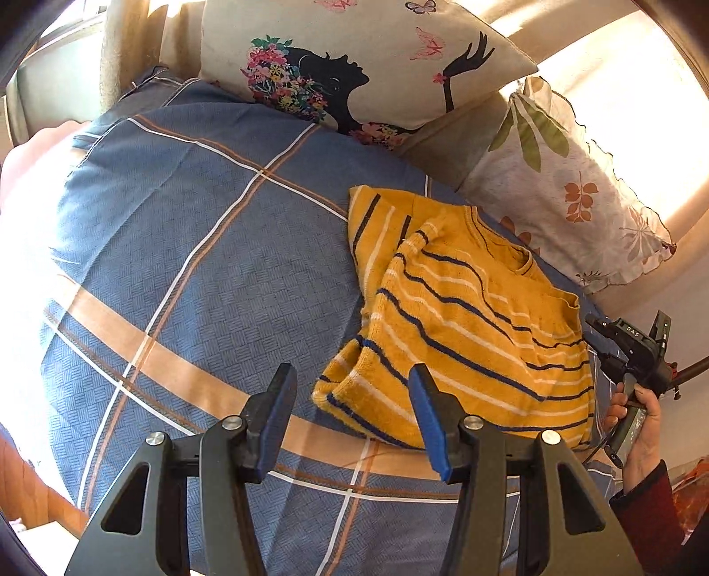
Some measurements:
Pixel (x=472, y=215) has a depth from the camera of 34.2cm.
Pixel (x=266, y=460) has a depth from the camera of 6.6cm.
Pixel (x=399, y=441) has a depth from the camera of 17.7cm.
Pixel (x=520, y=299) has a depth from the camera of 29.8cm.
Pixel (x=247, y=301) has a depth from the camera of 20.1cm.
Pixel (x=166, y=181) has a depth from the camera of 20.9cm.
